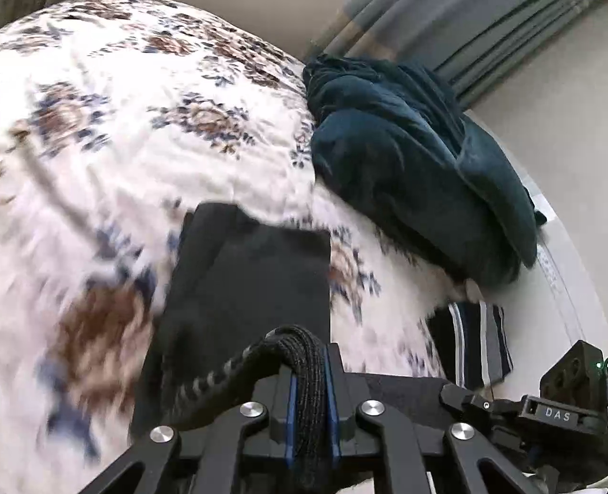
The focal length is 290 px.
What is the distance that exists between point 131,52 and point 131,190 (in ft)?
1.457

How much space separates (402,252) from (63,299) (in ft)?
2.321

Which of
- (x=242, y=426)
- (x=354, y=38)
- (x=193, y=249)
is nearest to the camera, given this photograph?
(x=242, y=426)

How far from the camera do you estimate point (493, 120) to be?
1.110m

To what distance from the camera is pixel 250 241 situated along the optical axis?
1.347ft

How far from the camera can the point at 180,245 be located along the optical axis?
0.343 m

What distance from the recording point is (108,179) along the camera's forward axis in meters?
0.328

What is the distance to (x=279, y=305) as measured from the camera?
37.5 cm

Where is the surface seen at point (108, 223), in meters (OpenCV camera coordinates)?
(-0.236, -0.033, 0.294)

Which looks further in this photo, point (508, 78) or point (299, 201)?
point (508, 78)

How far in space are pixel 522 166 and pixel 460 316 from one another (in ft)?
2.628

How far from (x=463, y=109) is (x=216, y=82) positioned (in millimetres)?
1322

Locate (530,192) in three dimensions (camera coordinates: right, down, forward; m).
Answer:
(0.850, -0.228, 0.842)

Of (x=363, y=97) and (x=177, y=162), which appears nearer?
(x=177, y=162)

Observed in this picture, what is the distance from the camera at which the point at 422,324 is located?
0.602m

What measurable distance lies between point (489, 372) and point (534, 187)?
0.744 m

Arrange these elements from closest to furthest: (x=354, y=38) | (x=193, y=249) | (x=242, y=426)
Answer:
(x=242, y=426) < (x=193, y=249) < (x=354, y=38)

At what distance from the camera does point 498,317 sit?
2.170 feet

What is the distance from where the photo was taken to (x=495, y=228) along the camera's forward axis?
0.639 metres

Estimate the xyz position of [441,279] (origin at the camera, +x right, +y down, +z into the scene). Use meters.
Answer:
(0.409, 0.091, 0.790)

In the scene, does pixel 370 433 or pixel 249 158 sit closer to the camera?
pixel 370 433

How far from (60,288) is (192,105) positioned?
0.444 m

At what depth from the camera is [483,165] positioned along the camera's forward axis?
59.3cm
